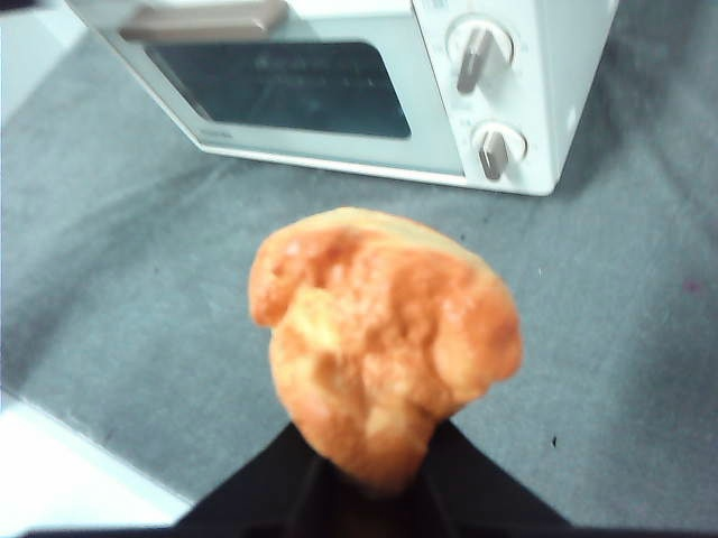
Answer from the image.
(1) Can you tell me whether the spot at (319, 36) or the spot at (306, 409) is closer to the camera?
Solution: spot at (306, 409)
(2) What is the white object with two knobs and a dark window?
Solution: It looks like a toaster oven.
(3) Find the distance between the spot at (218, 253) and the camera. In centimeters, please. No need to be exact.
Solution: 49
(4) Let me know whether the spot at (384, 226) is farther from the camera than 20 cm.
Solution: no
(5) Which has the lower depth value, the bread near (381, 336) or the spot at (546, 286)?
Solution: bread near (381, 336)
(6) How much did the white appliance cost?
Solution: The photo doesn't show its price, so I can't tell.
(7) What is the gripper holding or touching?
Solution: A piece of golden-brown bread
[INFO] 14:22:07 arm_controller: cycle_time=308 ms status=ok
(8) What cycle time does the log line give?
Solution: 308 ms
